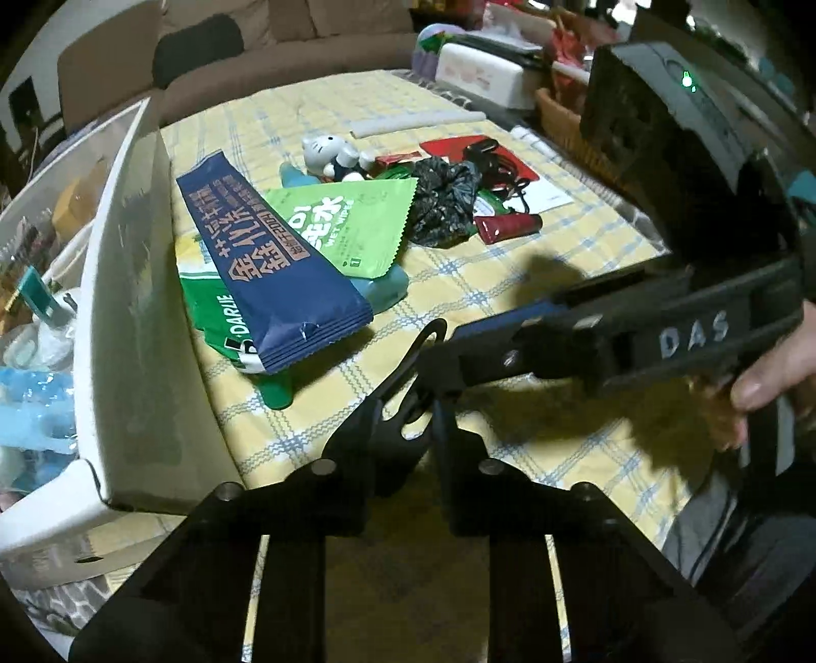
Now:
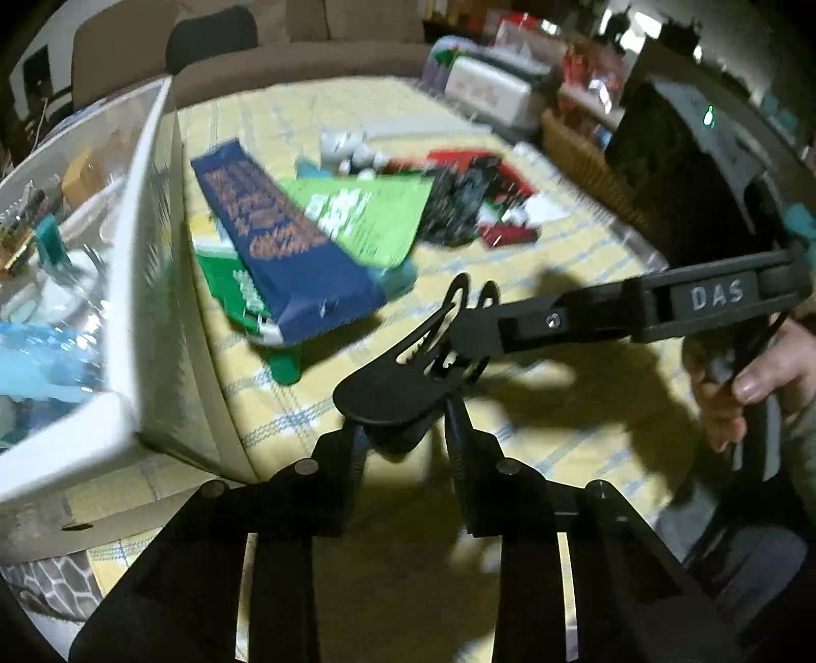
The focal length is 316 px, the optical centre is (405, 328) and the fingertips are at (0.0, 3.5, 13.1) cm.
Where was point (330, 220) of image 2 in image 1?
[312, 231]
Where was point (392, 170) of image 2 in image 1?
[381, 167]
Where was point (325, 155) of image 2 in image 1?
[309, 160]
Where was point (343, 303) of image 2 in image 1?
[323, 326]
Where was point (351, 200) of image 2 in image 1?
[334, 209]
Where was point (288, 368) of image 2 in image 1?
[278, 393]
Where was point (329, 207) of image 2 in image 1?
[311, 218]
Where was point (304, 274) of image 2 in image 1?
[284, 295]
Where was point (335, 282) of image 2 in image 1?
[316, 301]
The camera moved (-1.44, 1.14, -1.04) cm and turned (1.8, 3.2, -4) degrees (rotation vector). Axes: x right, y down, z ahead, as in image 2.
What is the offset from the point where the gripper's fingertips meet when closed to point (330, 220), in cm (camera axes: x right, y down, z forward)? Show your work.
In image 1: (312, 231)
Lens distortion: small
With the camera's turn undone = (312, 231) rotated by (-1.8, -3.2, 4) degrees = (300, 233)
Parallax in x = 300 − 330 = -30 px
Pixels from centre = 300 − 405 = -105 px
Depth = (focal length × move right − pixels from centre × move ahead) / parallax = (316 × (-1.44) − (-105) × (-1.04)) / (-30) = (-455.04 − 109.2) / (-30) = -564.24 / (-30) = 18.8 cm
Right of the camera ≈ -4.8 cm
Down from the camera ≈ -6.9 cm
Offset = (right, down, depth) − fingertips = (-4.8, -6.9, 18.8) − (0.0, 3.5, 13.1) = (-4.8, -10.4, 5.7) cm
Between the fingers? no
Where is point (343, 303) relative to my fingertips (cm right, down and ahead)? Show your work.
In image 1: (323, 326)
Lens distortion: small
With the camera's turn undone = (323, 326) rotated by (-1.8, -3.2, 4) degrees = (304, 330)
Parallax in x = 304 − 343 = -39 px
Pixels from centre = 304 − 405 = -101 px
Depth = (focal length × move right − pixels from centre × move ahead) / parallax = (316 × (-1.44) − (-101) × (-1.04)) / (-39) = (-455.04 − 105.04) / (-39) = -560.08 / (-39) = 14.4 cm
Right of the camera = (x − centre x) × depth / focal length = (343 − 405) × 14.4 / 316 = -2.8 cm
Down from the camera = (y − centre y) × depth / focal length = (303 − 328) × 14.4 / 316 = -1.1 cm
Offset = (right, down, depth) − fingertips = (-2.8, -1.1, 14.4) − (0.0, 3.5, 13.1) = (-2.8, -4.6, 1.3) cm
Between the fingers? no
